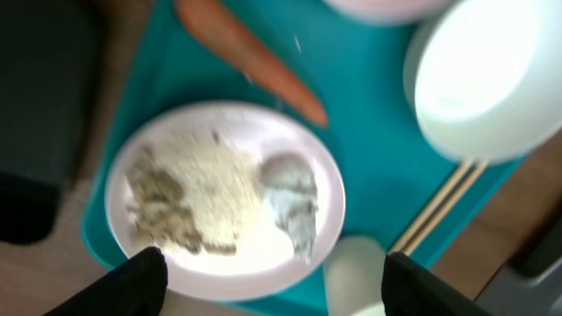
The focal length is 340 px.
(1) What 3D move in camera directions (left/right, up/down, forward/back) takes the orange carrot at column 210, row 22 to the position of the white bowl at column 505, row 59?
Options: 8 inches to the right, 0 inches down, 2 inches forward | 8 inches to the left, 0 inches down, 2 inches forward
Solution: 8 inches to the right, 0 inches down, 2 inches forward
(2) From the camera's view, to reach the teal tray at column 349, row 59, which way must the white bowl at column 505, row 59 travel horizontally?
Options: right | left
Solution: left
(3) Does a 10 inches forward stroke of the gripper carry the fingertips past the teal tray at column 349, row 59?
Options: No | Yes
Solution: Yes
